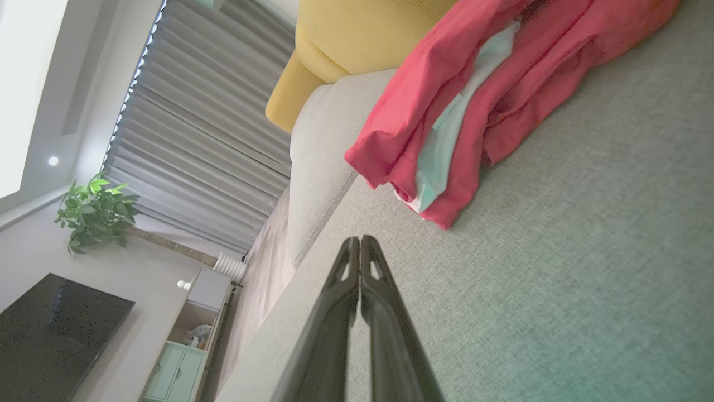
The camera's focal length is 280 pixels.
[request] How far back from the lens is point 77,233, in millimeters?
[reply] Somewhere near 2586 mm.
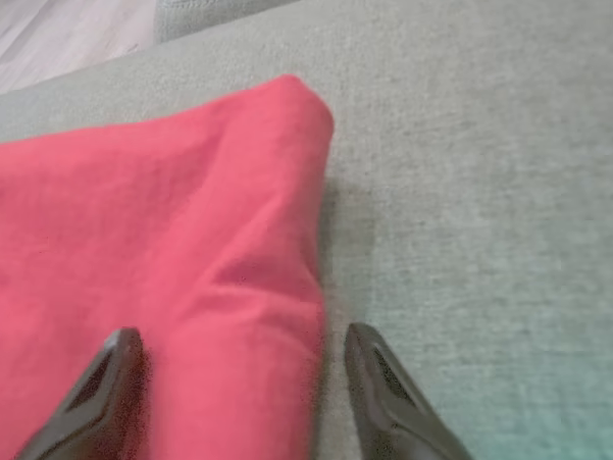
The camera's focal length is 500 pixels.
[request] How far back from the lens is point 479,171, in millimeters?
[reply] Somewhere near 126 mm.
